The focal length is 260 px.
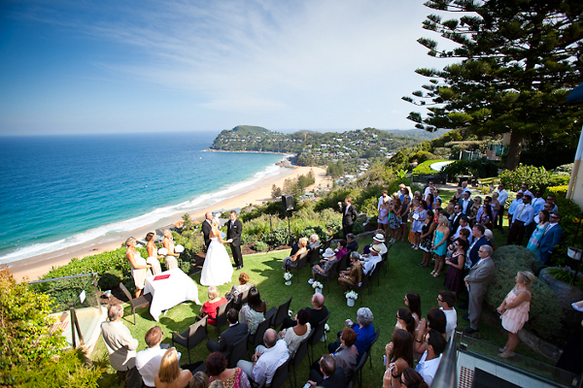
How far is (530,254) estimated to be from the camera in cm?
461

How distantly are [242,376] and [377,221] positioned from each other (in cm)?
676

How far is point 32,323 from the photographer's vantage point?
227 cm

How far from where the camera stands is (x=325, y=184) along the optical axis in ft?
183

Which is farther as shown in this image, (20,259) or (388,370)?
(20,259)

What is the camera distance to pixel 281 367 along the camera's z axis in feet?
9.59

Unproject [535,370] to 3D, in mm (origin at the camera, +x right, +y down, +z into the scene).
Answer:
(2433, 1756, 2580)

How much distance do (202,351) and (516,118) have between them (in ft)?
48.9

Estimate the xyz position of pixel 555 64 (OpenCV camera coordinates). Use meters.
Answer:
(10.64, -5.23, 10.45)

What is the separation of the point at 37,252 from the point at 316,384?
28211 mm

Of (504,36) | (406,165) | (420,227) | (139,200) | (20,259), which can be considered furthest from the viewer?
(139,200)

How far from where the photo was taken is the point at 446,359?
231 centimetres

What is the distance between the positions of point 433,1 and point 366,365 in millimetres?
14694

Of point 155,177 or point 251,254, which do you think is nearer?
point 251,254

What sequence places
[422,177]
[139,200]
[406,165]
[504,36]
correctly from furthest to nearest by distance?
1. [139,200]
2. [406,165]
3. [422,177]
4. [504,36]

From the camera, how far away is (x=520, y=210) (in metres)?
6.19

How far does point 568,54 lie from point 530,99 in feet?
7.54

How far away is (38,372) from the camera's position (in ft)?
6.98

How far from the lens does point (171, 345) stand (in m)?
4.23

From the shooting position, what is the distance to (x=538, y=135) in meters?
15.3

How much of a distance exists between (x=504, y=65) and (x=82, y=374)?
1720 cm

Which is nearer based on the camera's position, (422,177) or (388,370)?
(388,370)

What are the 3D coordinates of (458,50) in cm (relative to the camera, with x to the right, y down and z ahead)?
(799, -687, 1242)
